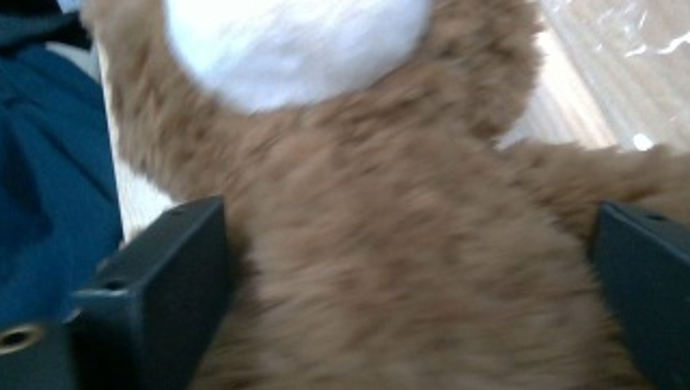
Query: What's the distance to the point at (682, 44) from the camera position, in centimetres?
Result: Estimated at 21.9 centimetres.
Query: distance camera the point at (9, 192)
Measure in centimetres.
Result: Somewhere near 23.7 centimetres.
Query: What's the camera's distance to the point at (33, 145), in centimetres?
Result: 25.4 centimetres from the camera.
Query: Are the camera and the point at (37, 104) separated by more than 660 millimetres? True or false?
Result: False.
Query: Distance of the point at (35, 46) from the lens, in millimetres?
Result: That's 303 millimetres.
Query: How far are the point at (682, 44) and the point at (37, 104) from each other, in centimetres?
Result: Somewhere around 34.2 centimetres.
